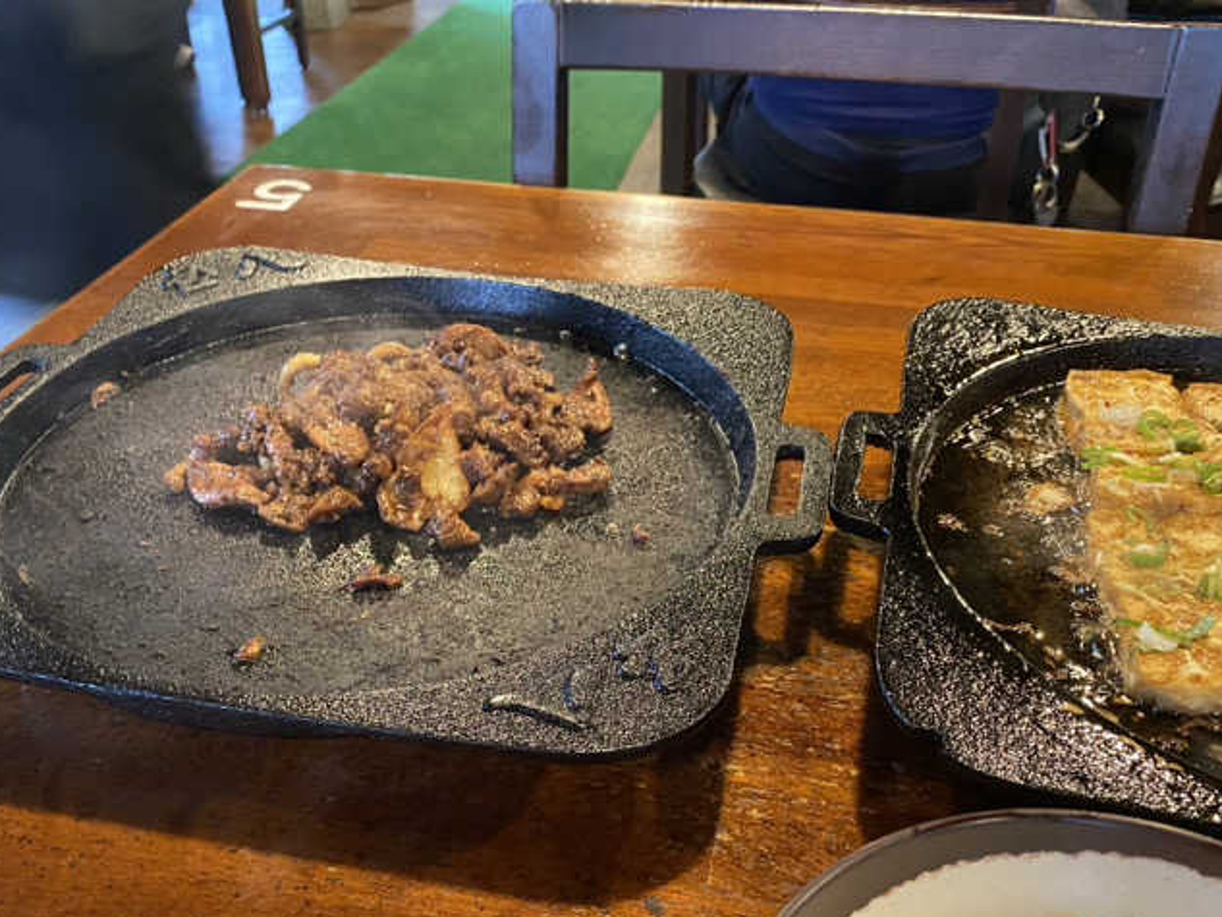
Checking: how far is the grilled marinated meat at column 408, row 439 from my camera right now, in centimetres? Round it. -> 43 centimetres
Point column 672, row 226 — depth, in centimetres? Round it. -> 59 centimetres
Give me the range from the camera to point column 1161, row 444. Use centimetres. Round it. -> 41 centimetres
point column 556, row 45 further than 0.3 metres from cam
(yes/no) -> Yes
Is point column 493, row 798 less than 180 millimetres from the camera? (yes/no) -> No
